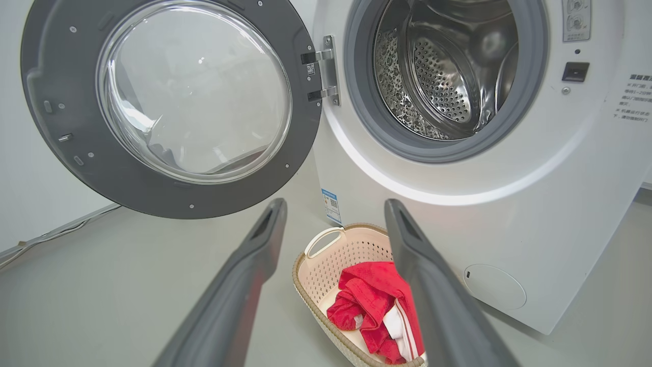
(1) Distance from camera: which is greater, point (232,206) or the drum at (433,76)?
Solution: drum at (433,76)
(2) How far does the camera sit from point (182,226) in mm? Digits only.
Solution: 900
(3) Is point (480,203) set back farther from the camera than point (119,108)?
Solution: yes
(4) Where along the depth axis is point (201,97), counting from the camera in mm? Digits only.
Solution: 383
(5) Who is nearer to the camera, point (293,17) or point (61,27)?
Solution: point (61,27)
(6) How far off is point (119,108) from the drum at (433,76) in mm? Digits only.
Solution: 722
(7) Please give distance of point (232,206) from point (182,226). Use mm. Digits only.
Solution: 517
